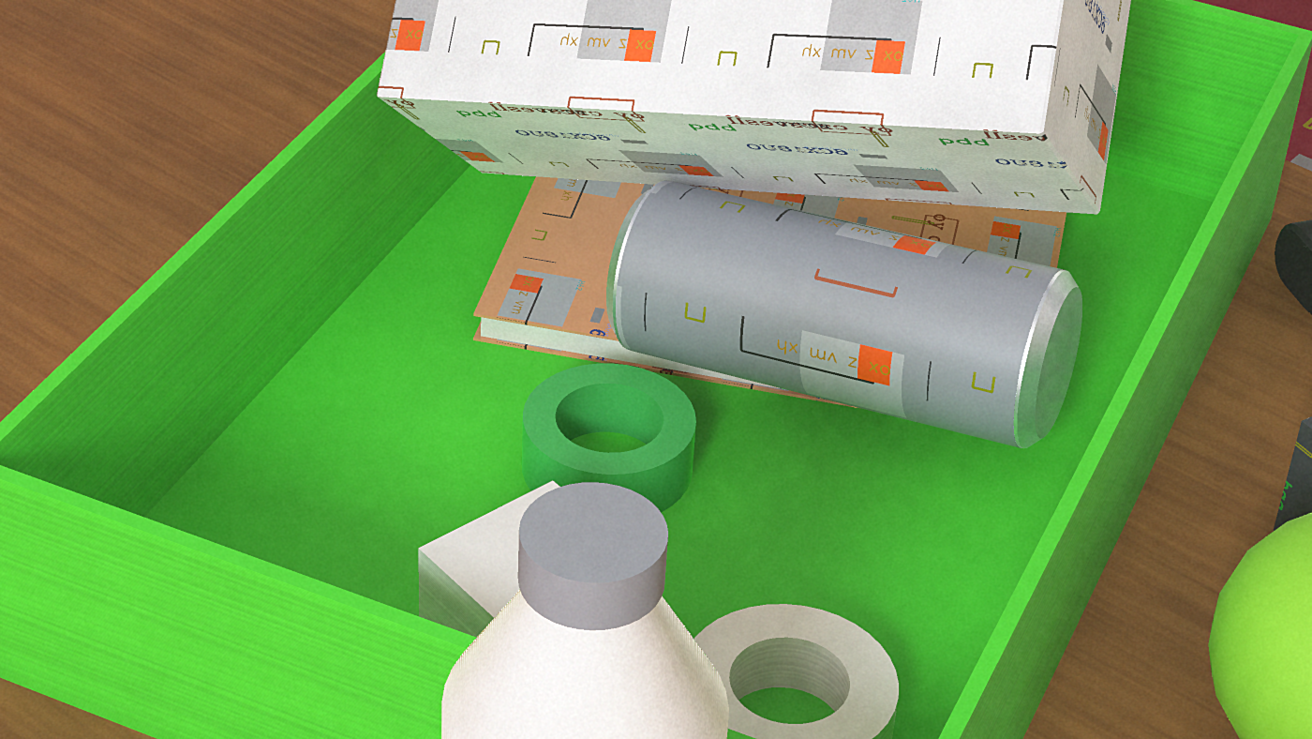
From the viewpoint of this photo, pixel (323, 179) is 0.813 m away.
In camera coordinates, pixel (965, 244) has a depth of 0.876 m.
Between pixel (318, 678) and pixel (873, 218), the lens is nearest to pixel (318, 678).
The distance from the camera to the can located at (845, 312) comes out to 0.765 m.
Between the can located at (845, 312) and pixel (323, 179), the distance is 0.168 m.
The distance between the lens and pixel (160, 274) is 0.741 m.
From the lens, pixel (879, 395) is about 0.771 m away.
